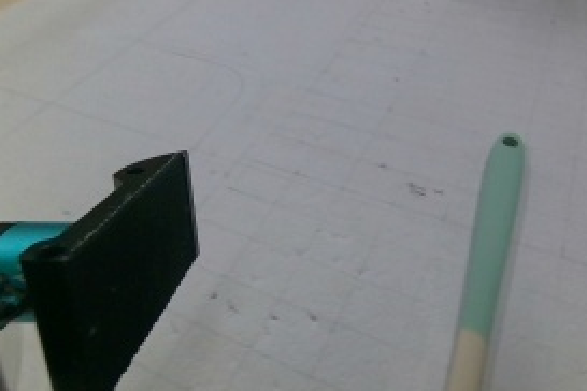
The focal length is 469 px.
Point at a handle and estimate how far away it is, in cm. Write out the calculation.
Position in the image: (489, 237)
Opposite edges: (467, 268), (504, 275)
Size in the image = sqrt((504 - 467)^2 + (275 - 268)^2) = 38 px
True size ≈ 1.5 cm
Depth = focal length * true size / size in the image = 469 * 1.5 / 38 = 18.5 cm
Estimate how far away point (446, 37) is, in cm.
30.6
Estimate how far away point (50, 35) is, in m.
0.319
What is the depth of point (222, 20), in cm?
32.7
